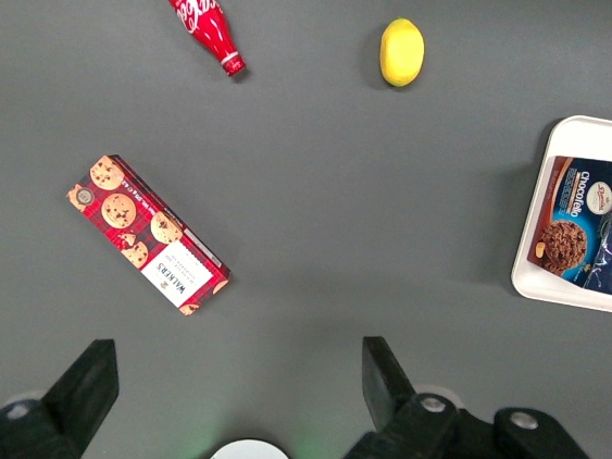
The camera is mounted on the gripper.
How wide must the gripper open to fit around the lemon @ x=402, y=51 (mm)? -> About 53 millimetres, judging by the image.
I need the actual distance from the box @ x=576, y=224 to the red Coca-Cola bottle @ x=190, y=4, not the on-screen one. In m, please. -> Approximately 0.522 metres.
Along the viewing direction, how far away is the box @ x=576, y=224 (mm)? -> The box @ x=576, y=224 sits about 496 millimetres away.
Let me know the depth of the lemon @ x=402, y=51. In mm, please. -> Roughly 503 millimetres.
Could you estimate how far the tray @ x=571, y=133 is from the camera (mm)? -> Around 558 millimetres.
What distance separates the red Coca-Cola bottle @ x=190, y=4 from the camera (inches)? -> The red Coca-Cola bottle @ x=190, y=4 sits about 19.2 inches away.
